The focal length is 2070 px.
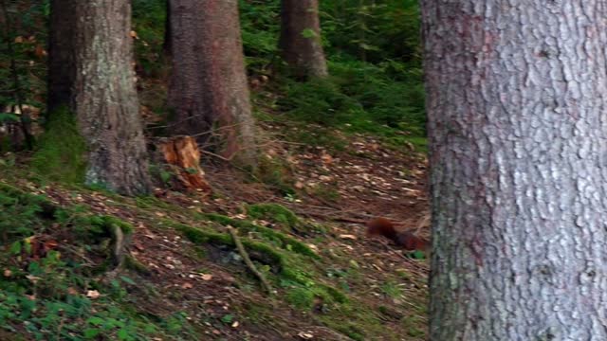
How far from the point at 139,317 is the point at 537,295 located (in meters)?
4.87

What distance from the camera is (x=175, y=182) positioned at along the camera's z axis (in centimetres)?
1916

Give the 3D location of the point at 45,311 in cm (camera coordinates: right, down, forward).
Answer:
(-152, 83, 1227)

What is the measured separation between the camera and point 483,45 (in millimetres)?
8852

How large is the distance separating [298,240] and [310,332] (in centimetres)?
360

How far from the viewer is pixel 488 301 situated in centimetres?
898

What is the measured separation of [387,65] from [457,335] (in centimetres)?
2507

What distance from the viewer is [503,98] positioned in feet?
28.9

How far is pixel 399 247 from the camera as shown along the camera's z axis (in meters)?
19.9

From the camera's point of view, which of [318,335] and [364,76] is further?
[364,76]

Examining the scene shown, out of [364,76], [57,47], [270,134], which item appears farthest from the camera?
[364,76]

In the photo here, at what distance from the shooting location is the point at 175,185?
19.1 meters

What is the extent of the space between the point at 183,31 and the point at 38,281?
886cm

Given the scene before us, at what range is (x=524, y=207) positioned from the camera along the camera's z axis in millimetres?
8797

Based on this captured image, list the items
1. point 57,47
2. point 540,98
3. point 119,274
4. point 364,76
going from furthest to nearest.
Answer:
point 364,76, point 57,47, point 119,274, point 540,98

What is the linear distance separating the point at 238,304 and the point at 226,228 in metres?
2.64

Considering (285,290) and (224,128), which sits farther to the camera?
(224,128)

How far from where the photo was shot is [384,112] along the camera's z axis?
29.8 meters

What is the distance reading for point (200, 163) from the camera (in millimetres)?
20766

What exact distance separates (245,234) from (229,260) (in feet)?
4.37

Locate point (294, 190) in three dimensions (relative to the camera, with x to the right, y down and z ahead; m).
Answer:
(-0.09, 0.21, 21.58)

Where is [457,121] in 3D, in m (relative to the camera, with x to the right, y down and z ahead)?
(0.67, -0.21, 9.06)

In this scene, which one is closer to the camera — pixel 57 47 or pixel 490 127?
pixel 490 127
